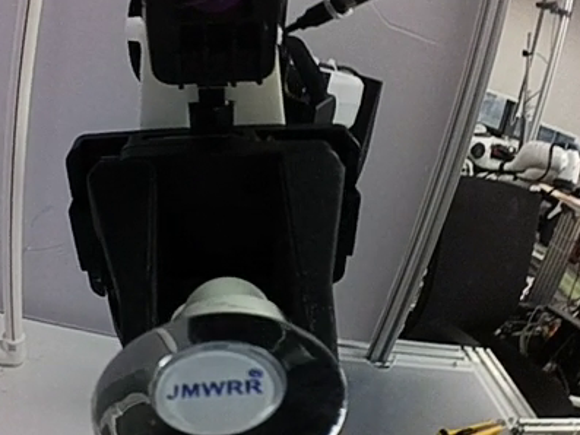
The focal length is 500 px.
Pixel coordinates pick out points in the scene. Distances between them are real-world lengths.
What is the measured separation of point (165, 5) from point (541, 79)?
119.17 inches

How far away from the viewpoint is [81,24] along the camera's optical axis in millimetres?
594

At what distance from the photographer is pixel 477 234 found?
4.628ft

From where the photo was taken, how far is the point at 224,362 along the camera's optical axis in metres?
0.068

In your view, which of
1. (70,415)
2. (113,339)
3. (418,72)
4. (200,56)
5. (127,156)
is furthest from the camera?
(113,339)

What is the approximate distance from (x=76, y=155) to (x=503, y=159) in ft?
6.705

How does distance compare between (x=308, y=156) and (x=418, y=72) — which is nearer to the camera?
(x=308, y=156)

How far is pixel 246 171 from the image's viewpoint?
5.93 inches

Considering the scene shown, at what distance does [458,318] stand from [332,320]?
1438mm

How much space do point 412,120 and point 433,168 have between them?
0.274 feet

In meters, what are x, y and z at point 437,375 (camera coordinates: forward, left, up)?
(0.846, -0.271, -0.283)

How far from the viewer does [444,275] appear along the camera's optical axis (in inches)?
54.29

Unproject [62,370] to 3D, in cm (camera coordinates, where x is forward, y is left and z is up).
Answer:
(62.8, 31.9, -21.7)

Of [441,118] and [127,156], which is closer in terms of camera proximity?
[127,156]

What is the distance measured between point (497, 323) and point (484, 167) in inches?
25.77

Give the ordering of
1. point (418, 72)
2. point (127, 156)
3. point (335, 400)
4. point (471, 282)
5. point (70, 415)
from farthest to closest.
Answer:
point (471, 282), point (418, 72), point (70, 415), point (127, 156), point (335, 400)

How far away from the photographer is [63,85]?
2.040 ft

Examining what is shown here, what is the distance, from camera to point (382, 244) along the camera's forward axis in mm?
781

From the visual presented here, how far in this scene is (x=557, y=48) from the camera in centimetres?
229.6

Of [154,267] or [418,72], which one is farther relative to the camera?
[418,72]

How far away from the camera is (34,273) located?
0.705 m

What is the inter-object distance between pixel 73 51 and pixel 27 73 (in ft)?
0.527

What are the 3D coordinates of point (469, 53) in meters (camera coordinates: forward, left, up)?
(0.674, -0.267, 0.239)
